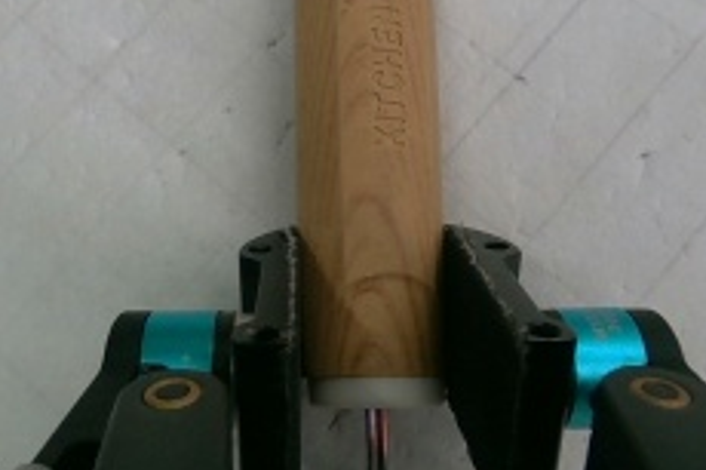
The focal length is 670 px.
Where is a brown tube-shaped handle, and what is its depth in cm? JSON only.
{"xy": [363, 19], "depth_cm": 9.1}
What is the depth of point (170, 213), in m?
0.117
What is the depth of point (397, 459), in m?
0.106
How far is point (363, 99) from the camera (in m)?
0.088
